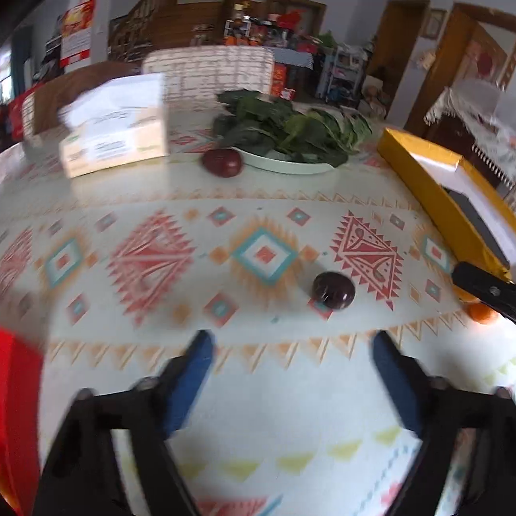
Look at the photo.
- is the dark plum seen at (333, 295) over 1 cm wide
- yep
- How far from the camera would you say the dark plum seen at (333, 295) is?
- Close to 6.2 in.
